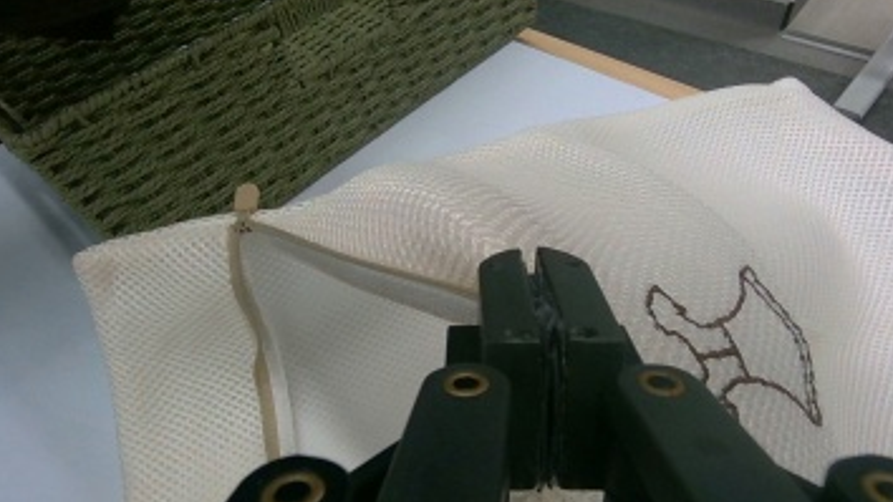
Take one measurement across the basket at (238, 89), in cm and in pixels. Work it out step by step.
Real size ≈ 36.4 cm
Edge pixels: (0, 138), (523, 27)
Size in the image = √((523 − 0)² + (138 − 27)²) = 535 px
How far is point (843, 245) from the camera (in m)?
0.285
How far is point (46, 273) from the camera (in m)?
0.367
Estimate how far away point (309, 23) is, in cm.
33.0
